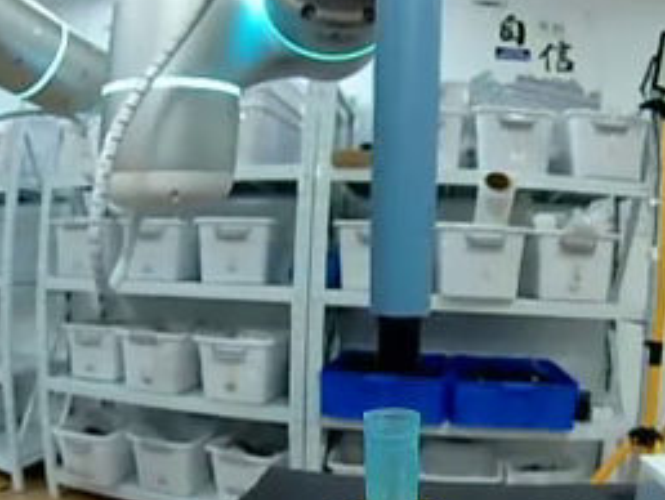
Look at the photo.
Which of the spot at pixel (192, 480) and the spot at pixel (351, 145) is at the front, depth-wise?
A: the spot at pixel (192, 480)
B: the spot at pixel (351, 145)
A
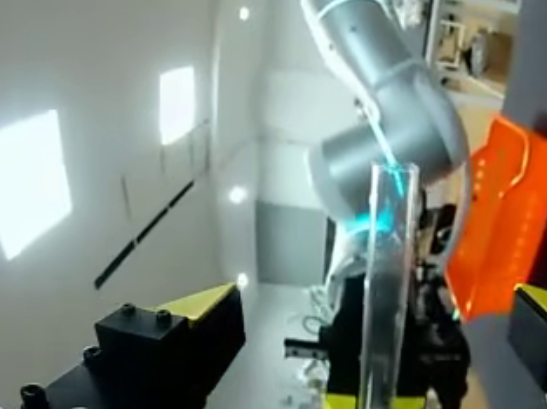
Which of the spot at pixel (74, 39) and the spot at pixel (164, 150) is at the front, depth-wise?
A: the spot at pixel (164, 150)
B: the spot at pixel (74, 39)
B
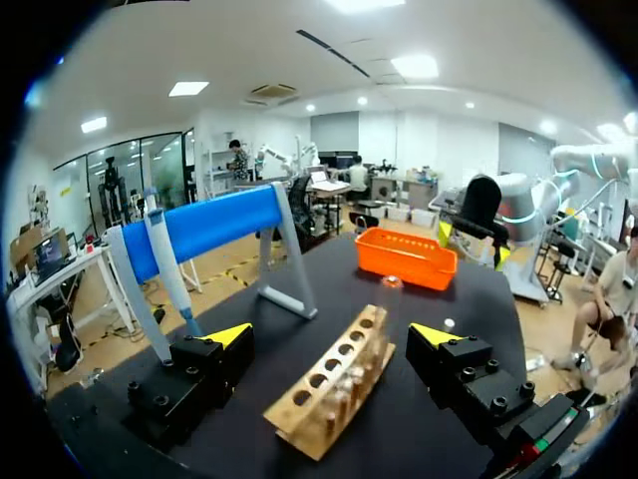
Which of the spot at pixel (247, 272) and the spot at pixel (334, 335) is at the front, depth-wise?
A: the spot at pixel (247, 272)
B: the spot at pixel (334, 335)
B
